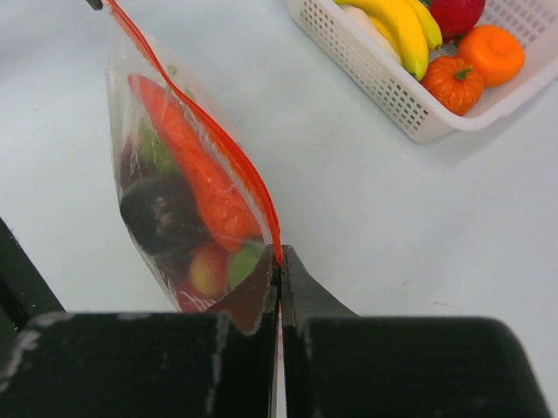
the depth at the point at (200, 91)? 450 mm
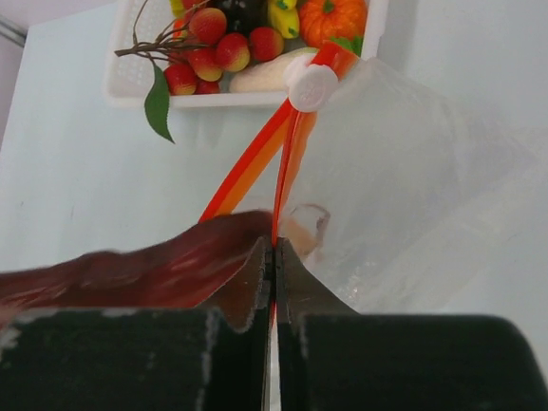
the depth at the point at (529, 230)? 346 mm
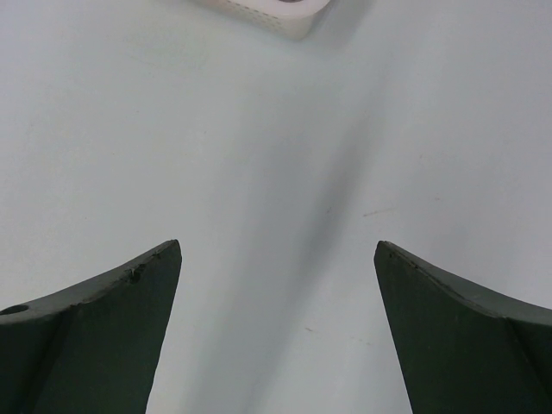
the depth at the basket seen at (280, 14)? 289 mm
